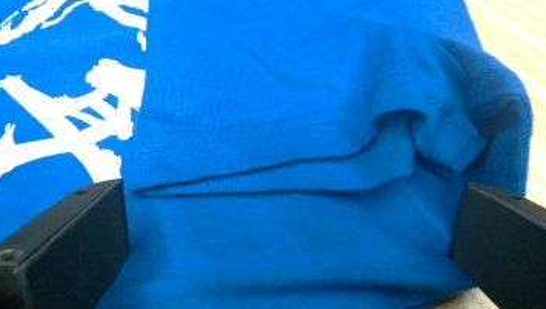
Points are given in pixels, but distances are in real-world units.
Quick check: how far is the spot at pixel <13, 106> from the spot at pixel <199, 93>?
approximately 58 mm
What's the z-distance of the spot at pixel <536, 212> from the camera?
approximately 66 mm
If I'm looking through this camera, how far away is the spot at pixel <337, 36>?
approximately 110 mm
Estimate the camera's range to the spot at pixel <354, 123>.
approximately 95 mm
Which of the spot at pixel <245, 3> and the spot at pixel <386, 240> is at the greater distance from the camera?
the spot at pixel <245, 3>
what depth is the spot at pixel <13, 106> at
approximately 99 mm
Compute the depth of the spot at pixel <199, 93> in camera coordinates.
approximately 101 mm
